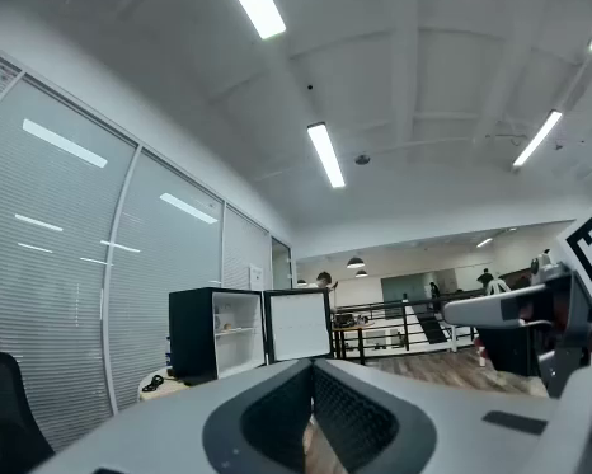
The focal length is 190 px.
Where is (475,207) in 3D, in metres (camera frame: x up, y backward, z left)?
(0.696, -2.902, -3.434)

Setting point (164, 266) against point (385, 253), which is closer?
point (164, 266)

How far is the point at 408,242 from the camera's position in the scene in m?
3.295

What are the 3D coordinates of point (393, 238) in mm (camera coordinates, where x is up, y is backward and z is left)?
(12, -3372, -1814)

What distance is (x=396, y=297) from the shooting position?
13.197 feet

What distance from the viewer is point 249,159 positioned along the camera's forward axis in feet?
9.740

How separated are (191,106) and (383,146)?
294.6 centimetres

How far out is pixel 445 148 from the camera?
2.932 m

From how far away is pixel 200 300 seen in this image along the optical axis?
0.800 metres

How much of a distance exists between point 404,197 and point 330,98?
7.436 feet

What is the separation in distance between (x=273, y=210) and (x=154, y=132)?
225.1 centimetres

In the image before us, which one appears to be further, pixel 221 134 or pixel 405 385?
pixel 221 134

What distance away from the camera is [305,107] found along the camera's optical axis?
8.154ft

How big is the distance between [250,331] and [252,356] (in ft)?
0.523

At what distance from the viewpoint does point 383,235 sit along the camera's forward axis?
3.453m

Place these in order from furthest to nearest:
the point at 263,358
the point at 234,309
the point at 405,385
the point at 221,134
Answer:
the point at 221,134 > the point at 234,309 > the point at 263,358 > the point at 405,385

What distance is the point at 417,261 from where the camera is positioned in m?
4.142

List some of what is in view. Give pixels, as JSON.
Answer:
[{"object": "fridge", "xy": [219, 329]}]
